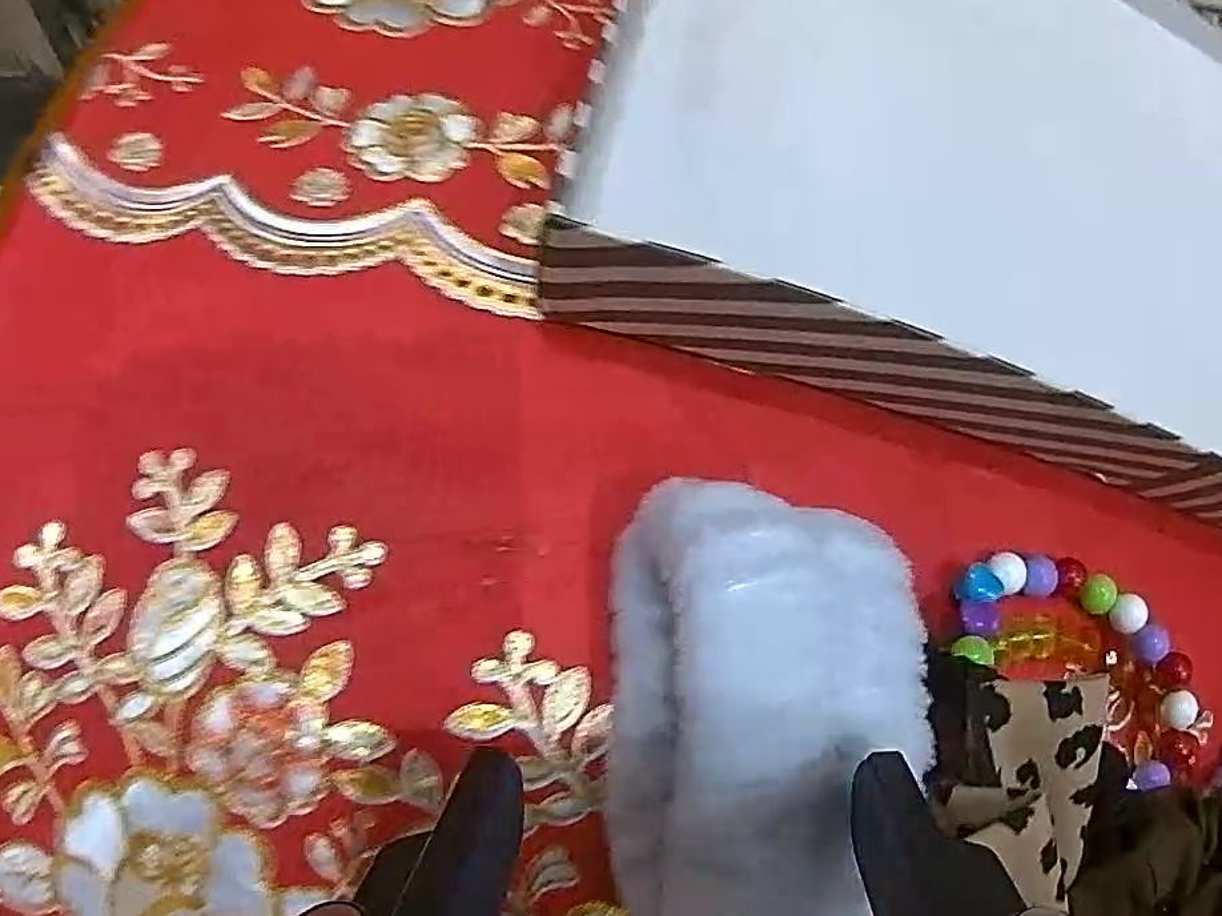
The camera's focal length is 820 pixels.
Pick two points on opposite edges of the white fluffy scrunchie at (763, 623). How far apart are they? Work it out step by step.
Physical size: about 5.4 cm
Opposite edges: (614, 725), (931, 735)
Size in the image = sqrt((931 - 614)^2 + (735 - 725)^2) = 317 px
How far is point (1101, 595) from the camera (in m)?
0.173
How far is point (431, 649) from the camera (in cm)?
14.9
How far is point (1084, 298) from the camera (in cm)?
19.6
